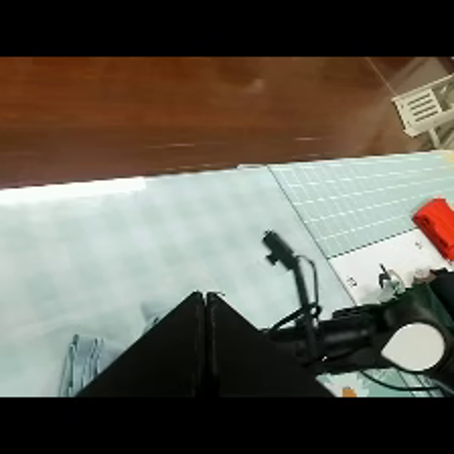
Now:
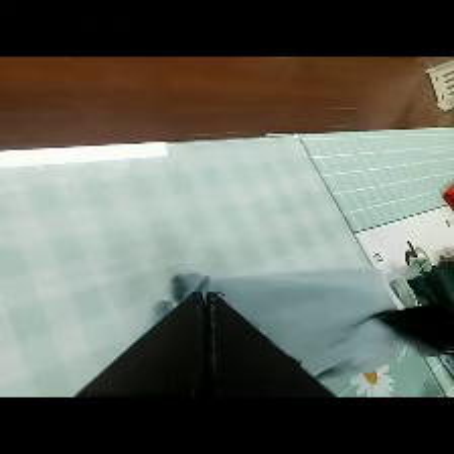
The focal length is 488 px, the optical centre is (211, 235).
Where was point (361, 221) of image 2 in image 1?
[334, 247]
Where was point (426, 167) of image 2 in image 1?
[395, 191]
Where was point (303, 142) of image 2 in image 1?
[272, 172]
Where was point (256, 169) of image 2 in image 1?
[228, 200]
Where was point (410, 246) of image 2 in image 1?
[383, 269]
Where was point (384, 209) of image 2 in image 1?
[355, 234]
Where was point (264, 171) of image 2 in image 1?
[236, 202]
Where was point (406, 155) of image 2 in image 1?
[374, 181]
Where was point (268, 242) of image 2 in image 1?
[242, 271]
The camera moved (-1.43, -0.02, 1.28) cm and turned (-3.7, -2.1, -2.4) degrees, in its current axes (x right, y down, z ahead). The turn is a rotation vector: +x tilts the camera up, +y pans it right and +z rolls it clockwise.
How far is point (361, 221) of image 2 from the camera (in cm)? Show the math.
In image 1: (334, 247)
Lens distortion: small
Without the rotation = (334, 247) rotated by (3.7, 2.1, 2.4) degrees = (353, 221)
Shift in x = 353 - 361 = -8 px, too small to triangulate
Depth: about 107.4 cm
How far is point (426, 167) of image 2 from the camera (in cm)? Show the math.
In image 1: (395, 191)
Lens distortion: small
Without the rotation = (395, 191) rotated by (3.7, 2.1, 2.4) degrees = (420, 166)
Shift in x = 420 - 426 = -6 px, too small to triangulate
Depth: about 141.3 cm
